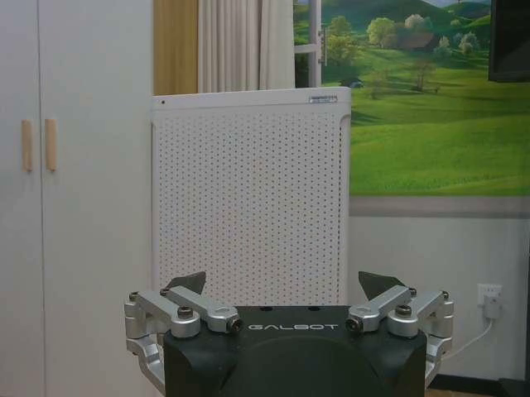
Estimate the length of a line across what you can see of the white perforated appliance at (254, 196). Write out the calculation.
Physical size ≈ 53.6 cm
Endpoints: (153, 196), (348, 196)
Size in the image = 348 − 153 = 195 px
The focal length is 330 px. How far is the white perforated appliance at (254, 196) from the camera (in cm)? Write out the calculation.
Depth = focal length × physical size ÷ size in the image = 330 × 53.6 ÷ 195 = 90.7 cm
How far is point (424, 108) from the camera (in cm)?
127.2
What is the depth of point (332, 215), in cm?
83.6
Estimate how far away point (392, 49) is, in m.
1.29
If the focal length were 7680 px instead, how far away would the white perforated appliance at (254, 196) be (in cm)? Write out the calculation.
Depth = focal length × physical size ÷ size in the image = 7680 × 53.6 ÷ 195 = 2111.0 cm
